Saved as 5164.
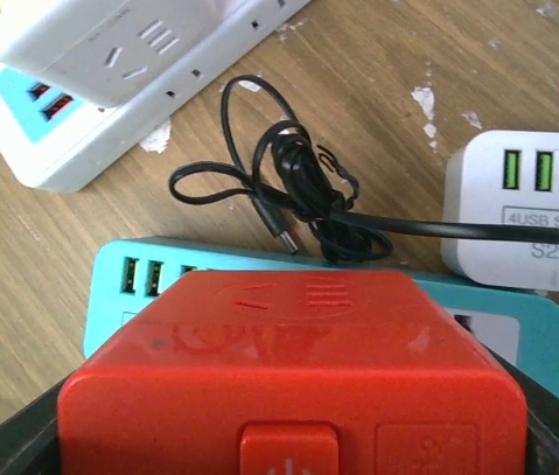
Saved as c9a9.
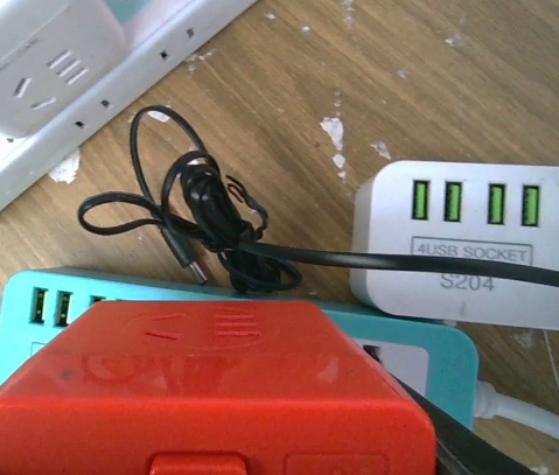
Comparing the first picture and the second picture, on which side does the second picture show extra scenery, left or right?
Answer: right
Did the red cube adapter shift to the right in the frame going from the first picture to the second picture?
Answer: no
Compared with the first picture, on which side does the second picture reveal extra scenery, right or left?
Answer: right
